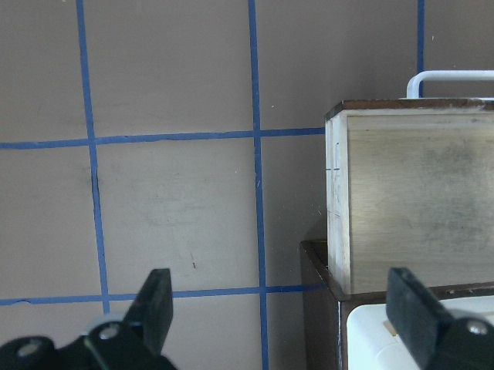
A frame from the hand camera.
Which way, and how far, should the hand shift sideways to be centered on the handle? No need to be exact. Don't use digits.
right: one hundred sixty-six millimetres

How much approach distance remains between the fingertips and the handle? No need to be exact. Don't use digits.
two hundred forty-four millimetres

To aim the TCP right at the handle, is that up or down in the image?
up

